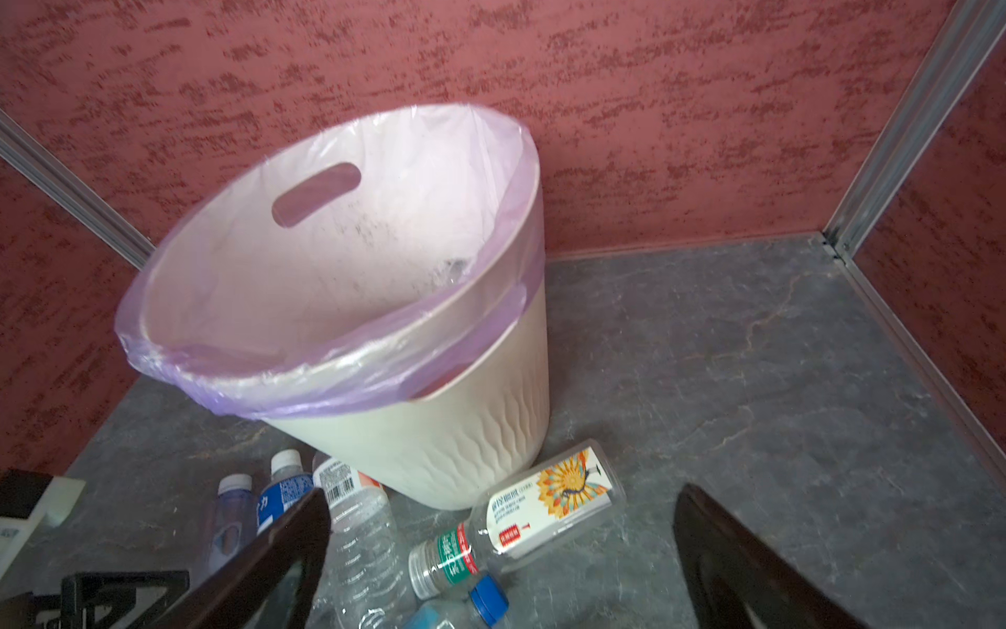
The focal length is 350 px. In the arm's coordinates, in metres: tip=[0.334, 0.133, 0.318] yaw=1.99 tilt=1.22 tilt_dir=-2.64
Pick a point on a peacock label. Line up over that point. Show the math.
Peacock label: at (532, 509)
Spot straight below the gripper: (573, 608)
Offset right in the image ≈ -0.022 m
Offset up in the image ≈ 0.060 m
Image right, in the arm's axes = (cos(yaw), sin(yaw)) = (cos(1.99), sin(1.99)) = (-0.407, 0.913)
Image up, in the arm's axes = (-sin(yaw), cos(yaw)) = (-0.913, -0.407)
Move = offset right × image right + offset up × image up = -0.022 × (-0.407, 0.913) + 0.060 × (-0.913, -0.407) = (-0.046, -0.045) m
Target = tip + move = (0.334, 0.133) + (-0.046, -0.045) = (0.288, 0.088) m
Length of the move = √((-0.046)² + (-0.045)²) = 0.064 m
Lined up before the move (within 0.02 m)? 0.064 ≥ 0.02, so no
